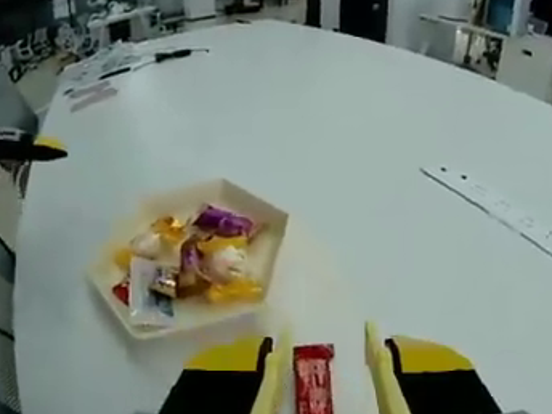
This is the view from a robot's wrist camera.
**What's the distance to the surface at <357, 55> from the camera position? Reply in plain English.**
100.3 centimetres, roughly.

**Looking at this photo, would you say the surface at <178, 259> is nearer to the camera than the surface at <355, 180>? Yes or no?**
yes

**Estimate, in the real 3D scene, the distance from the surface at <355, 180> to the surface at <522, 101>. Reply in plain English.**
My estimate is 62.8 centimetres.

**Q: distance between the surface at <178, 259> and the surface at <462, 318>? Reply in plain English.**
Roughly 29.0 centimetres.

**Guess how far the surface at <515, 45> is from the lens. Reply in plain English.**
Roughly 163.2 centimetres.

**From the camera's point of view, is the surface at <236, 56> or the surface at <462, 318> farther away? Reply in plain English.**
The surface at <236, 56> is the more distant one.

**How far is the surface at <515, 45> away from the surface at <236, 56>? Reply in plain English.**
Approximately 187.0 centimetres.

